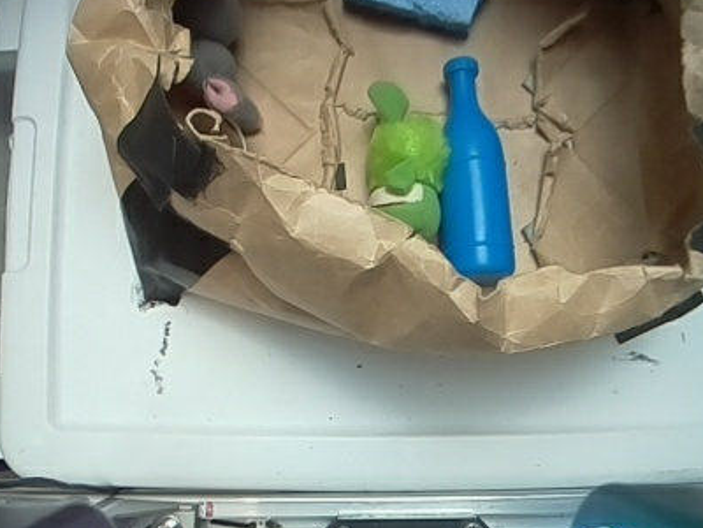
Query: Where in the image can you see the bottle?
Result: [477, 171]
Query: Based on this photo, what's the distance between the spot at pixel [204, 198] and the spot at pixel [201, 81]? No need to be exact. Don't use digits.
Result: one hundred six millimetres
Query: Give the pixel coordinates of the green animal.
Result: [406, 161]
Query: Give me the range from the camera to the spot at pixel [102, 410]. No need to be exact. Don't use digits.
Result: two hundred seventy-two millimetres
